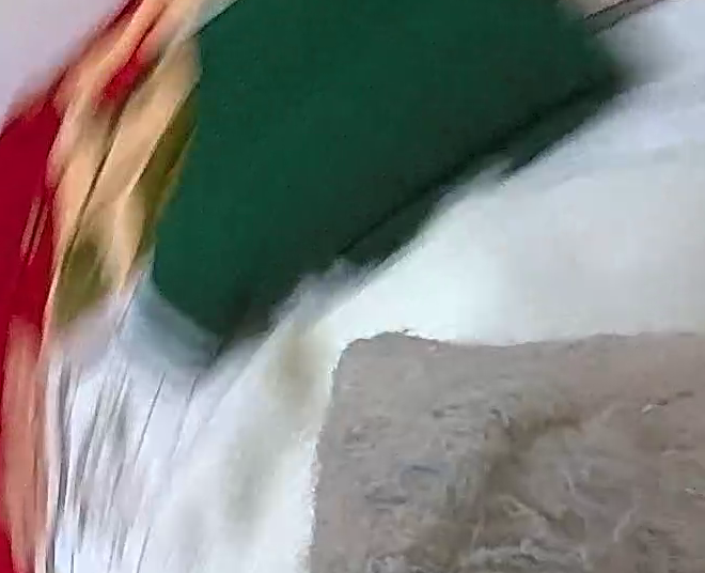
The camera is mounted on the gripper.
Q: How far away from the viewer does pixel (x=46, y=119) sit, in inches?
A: 36.1 in.
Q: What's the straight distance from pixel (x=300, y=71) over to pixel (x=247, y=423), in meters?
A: 0.211 m.
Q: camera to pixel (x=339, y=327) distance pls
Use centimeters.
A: 35.8 cm.
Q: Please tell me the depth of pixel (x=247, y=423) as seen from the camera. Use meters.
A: 0.383 m.
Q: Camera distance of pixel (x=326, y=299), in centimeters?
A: 37.4 cm.
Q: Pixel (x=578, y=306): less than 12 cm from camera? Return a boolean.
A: False
